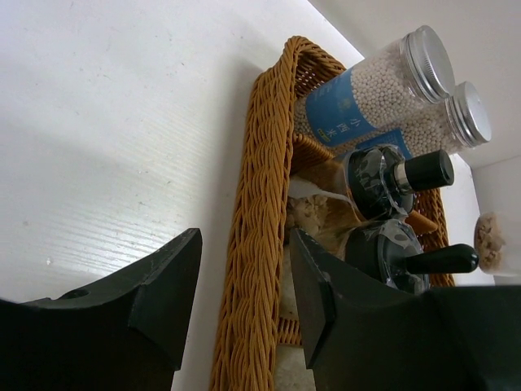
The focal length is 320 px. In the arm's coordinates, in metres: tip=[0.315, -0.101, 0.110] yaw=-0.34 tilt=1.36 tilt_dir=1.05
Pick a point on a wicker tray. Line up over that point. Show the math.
Wicker tray: pixel (250, 331)
Spot straight below the gripper: (155, 267)
Error right in the picture ~ 0.049 m
Error up in the picture ~ -0.041 m
Picture right, in the arm's axes = (cos(yaw), sin(yaw)) = (cos(-0.34), sin(-0.34)) = (0.943, -0.333)
Picture up, in the arm's axes = (-sin(yaw), cos(yaw)) = (0.333, 0.943)
Move = error right * picture right + error up * picture up = 0.049 * (0.943, -0.333) + (-0.041) * (0.333, 0.943) = (0.033, -0.055) m
New position = tip + move = (0.315, -0.101) + (0.033, -0.055) = (0.348, -0.156) m
Distance to move = sqrt(0.033**2 + (-0.055)**2) = 0.064 m
Lined up already (within 0.02 m)? 0.064 >= 0.02, so no
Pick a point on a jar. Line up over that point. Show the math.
Jar: pixel (408, 76)
Spot straight below the gripper: (155, 267)
Error right in the picture ~ 0.108 m
Error up in the picture ~ 0.128 m
Picture right, in the arm's axes = (cos(yaw), sin(yaw)) = (cos(-0.34), sin(-0.34)) = (0.943, -0.333)
Picture up, in the arm's axes = (-sin(yaw), cos(yaw)) = (0.333, 0.943)
Move = error right * picture right + error up * picture up = 0.108 * (0.943, -0.333) + 0.128 * (0.333, 0.943) = (0.144, 0.085) m
New position = tip + move = (0.315, -0.101) + (0.144, 0.085) = (0.459, -0.016) m
Distance to move = sqrt(0.144**2 + 0.085**2) = 0.167 m
Lined up already (within 0.02 m)? 0.167 >= 0.02, so no
